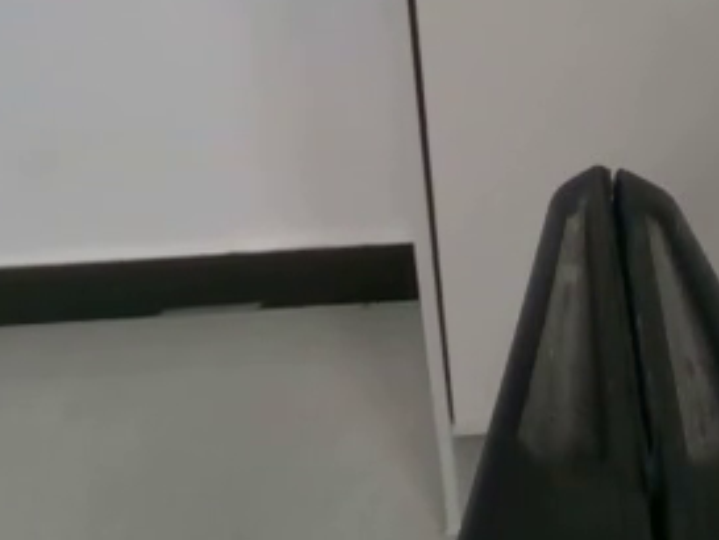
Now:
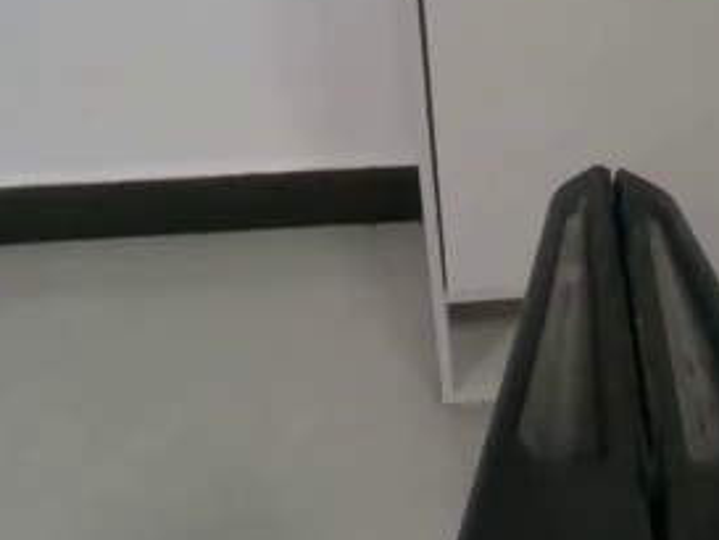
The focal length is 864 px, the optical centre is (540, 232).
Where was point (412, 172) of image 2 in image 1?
[408, 249]
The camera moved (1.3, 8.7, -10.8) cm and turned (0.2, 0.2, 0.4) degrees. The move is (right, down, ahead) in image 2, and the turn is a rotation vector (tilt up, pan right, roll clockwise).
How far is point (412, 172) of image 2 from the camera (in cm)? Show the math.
Same point in image 1: (408, 249)
Lens distortion: small
Without the rotation = (408, 249) rotated by (-0.2, -0.2, -0.4) degrees = (405, 253)
Parallax in y = 253 - 172 = 81 px
Pixels from centre = 253 - 232 = 21 px
Depth = (focal length * move down - pixels from centre * move ahead) / parallax = (864 * 8.7 - 21 * (-10.8)) / 81 = (7516.8 - (-226.8)) / 81 = 7743.6 / 81 = 95.6 cm
